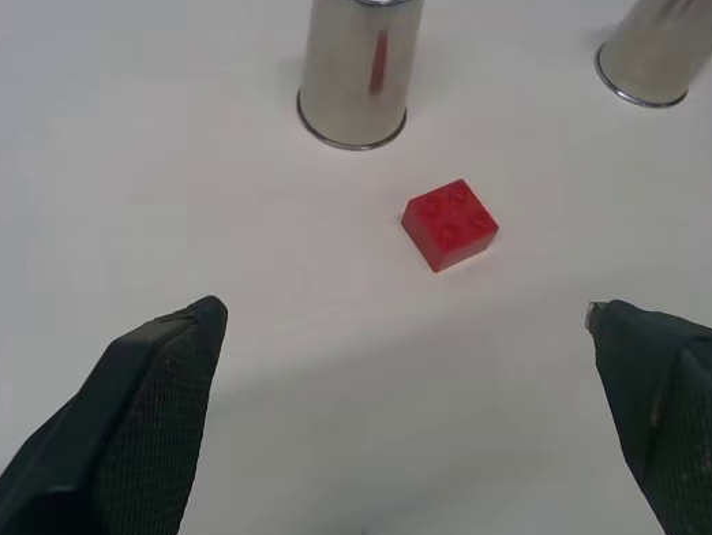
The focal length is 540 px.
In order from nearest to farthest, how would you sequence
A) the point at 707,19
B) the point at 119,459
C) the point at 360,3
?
the point at 119,459 → the point at 360,3 → the point at 707,19

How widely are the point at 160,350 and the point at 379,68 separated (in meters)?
0.197

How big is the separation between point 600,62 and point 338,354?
24.5 centimetres

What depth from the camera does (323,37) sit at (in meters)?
0.236

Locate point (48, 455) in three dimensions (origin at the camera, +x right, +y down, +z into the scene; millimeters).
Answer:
(-34, 21, 58)

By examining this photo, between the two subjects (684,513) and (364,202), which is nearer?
(684,513)

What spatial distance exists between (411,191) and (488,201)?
1.55 inches

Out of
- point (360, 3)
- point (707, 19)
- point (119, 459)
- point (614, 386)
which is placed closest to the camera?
point (119, 459)

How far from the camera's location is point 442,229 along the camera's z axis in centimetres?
23.8

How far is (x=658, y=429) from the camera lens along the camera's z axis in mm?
75

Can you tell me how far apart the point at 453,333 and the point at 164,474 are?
0.571 ft

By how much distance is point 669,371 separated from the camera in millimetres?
73

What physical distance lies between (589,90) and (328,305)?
0.208m

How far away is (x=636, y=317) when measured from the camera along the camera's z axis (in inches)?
3.36

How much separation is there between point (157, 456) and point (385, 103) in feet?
0.709

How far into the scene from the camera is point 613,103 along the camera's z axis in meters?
0.311

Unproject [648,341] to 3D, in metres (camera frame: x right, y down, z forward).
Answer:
(0.043, 0.011, 0.078)

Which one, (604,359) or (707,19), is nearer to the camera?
(604,359)

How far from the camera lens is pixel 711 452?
65 mm

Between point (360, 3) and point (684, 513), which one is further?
point (360, 3)

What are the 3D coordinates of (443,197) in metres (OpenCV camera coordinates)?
(0.040, -0.032, 0.244)

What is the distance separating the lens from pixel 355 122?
0.863 feet

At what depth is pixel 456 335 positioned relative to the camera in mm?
232
